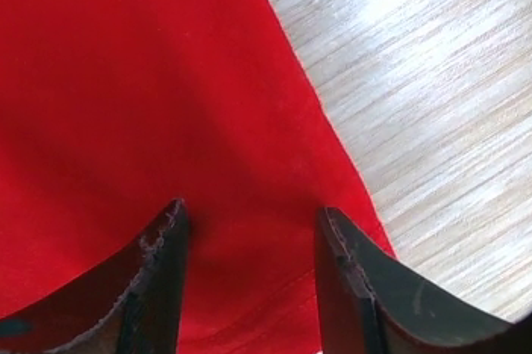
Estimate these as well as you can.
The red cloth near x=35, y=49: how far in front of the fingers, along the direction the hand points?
2.1 centimeters
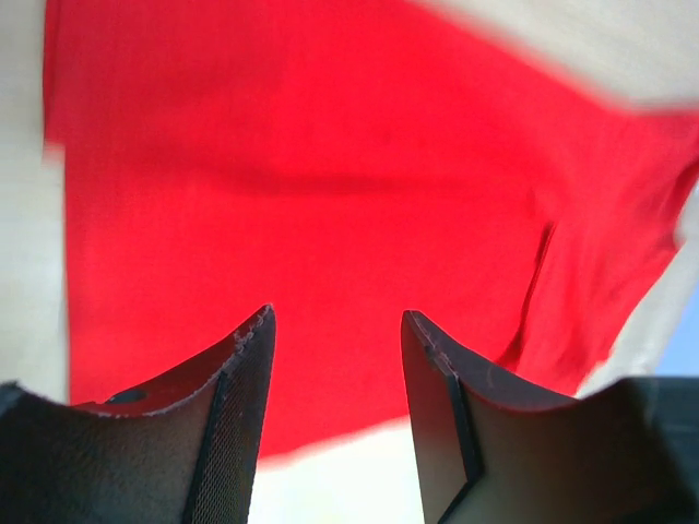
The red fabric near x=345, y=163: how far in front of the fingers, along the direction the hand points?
13.7 centimeters
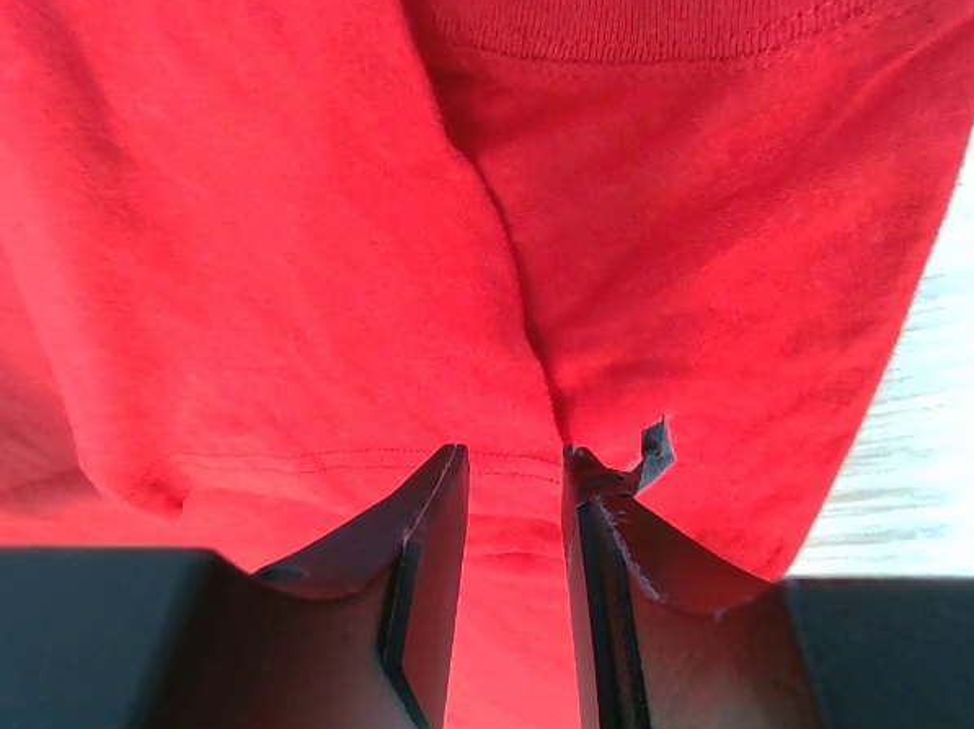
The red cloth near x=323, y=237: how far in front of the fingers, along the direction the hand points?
3.9 centimeters
